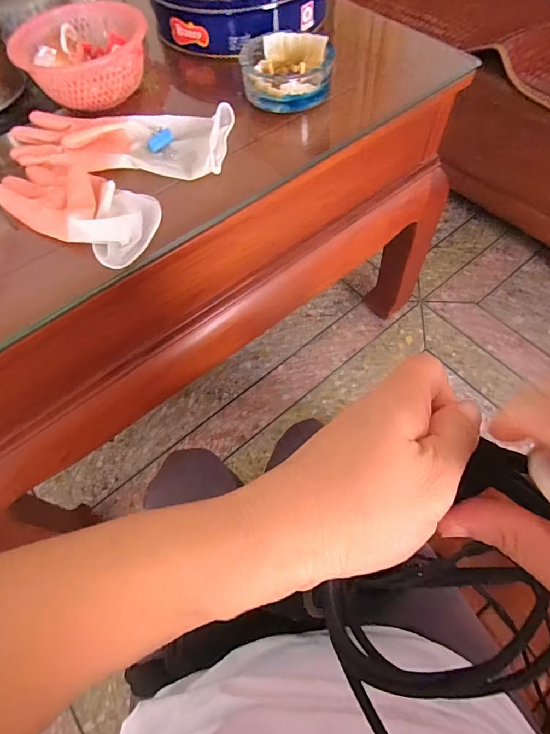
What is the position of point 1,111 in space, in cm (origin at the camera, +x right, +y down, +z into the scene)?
(-41.2, -38.4, 59.9)

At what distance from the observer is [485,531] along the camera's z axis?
16.2cm

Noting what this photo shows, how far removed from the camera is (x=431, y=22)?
3.488ft

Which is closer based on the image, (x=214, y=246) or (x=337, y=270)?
(x=214, y=246)

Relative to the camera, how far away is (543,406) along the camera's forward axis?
0.419ft

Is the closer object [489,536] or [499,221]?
[489,536]

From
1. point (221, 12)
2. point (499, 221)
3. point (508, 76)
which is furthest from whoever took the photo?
point (499, 221)

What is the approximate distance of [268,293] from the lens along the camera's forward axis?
0.65 metres

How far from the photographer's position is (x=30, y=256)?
571 mm

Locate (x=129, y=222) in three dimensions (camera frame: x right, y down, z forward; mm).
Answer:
(-154, -153, 423)

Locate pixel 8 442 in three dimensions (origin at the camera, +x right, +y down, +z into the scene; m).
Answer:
(-0.348, 0.098, 0.520)

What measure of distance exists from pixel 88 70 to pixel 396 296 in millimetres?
748

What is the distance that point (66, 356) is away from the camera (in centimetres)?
48.9

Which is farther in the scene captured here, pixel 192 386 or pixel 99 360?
pixel 192 386

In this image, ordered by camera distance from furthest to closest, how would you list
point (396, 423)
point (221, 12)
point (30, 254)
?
point (221, 12) > point (30, 254) > point (396, 423)

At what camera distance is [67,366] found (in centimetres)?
50.2

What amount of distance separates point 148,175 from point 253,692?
0.54m

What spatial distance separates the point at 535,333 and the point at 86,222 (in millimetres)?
1114

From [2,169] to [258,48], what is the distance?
45.6 cm

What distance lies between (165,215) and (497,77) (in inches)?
37.35

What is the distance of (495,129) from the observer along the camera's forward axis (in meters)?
1.05

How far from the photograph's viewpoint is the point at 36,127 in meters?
0.53

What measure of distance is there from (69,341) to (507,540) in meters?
0.47
